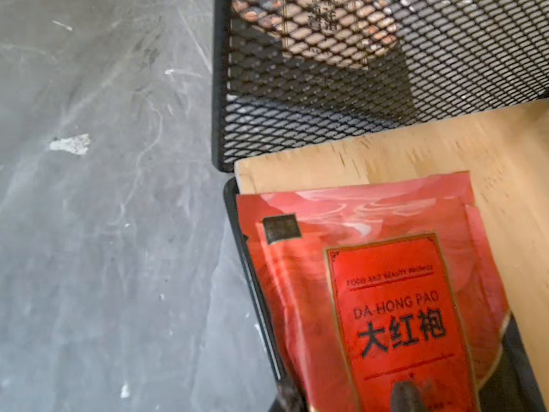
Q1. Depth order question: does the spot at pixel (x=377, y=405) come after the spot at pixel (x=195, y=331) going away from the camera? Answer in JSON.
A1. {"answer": false}

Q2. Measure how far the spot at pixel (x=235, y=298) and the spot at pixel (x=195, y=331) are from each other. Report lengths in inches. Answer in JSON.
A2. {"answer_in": 0.5}

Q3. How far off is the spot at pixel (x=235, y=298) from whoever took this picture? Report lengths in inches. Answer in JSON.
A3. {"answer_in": 4.7}

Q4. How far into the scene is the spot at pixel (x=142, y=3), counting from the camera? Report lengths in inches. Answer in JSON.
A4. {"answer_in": 6.4}

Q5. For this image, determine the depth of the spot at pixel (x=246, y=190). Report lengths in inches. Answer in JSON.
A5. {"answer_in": 4.7}

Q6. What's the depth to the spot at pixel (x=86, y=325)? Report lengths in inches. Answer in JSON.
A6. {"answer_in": 4.4}

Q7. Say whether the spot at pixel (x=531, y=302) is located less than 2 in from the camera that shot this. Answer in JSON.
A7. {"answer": false}

